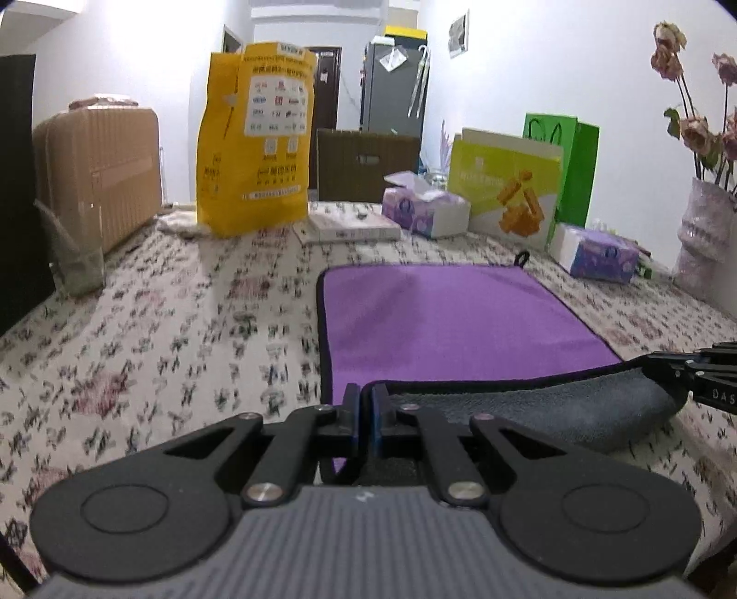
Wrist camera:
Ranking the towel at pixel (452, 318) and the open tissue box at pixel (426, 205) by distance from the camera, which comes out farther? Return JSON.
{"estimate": "open tissue box"}
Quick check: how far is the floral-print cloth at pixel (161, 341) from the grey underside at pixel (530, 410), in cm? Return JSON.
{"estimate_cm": 28.3}
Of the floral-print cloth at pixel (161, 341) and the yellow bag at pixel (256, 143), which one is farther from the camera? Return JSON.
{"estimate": "yellow bag"}
